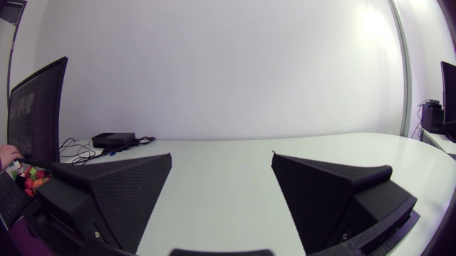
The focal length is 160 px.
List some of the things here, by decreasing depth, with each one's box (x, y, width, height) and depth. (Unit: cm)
1. black cable: [72, 137, 84, 28], 79.0 cm
2. black rectangular box: [92, 133, 43, 16], 65.0 cm

